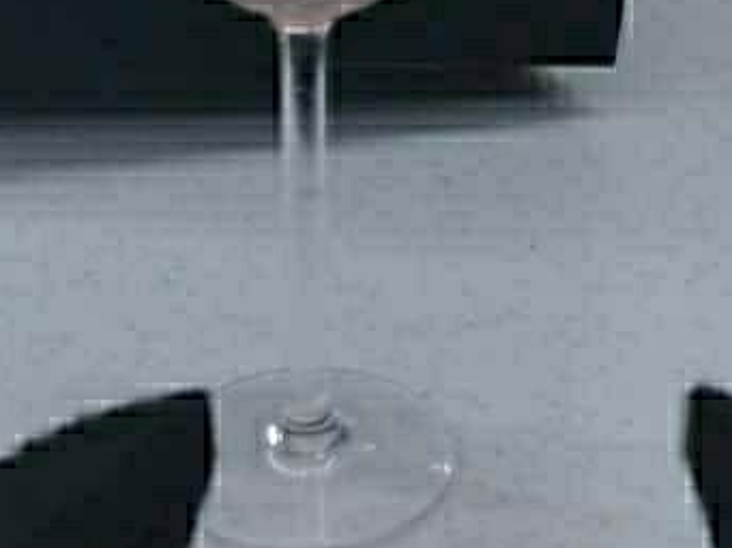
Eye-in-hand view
the surface at [108, 357] → the surface at [211, 207] length (centimeters): 8.5
viewer distance to the surface at [108, 357] (centimeters): 36.5
distance camera to the surface at [640, 428] (centimeters): 33.0
closer one (the surface at [404, 299], the surface at [374, 454]): surface at [374, 454]
estimated depth of the surface at [374, 289] (centimeters): 39.1
the surface at [211, 207] distance from lens (centimeters): 43.7
